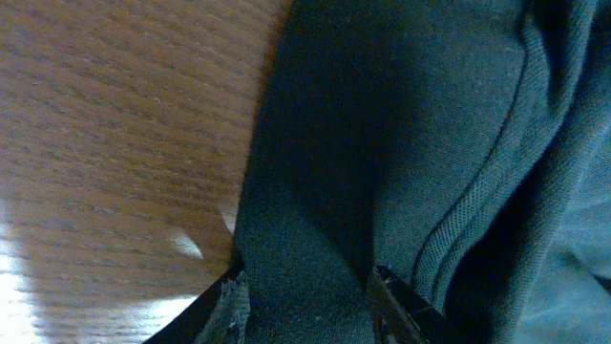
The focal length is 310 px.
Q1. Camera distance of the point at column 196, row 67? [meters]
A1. 0.076 m

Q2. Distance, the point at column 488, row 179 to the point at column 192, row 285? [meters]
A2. 0.104 m

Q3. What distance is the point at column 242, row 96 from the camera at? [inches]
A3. 3.2 in

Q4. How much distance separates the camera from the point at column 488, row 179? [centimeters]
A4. 10.9 cm

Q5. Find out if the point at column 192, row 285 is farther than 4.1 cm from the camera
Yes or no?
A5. yes

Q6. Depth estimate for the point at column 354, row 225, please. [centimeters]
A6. 9.9 cm

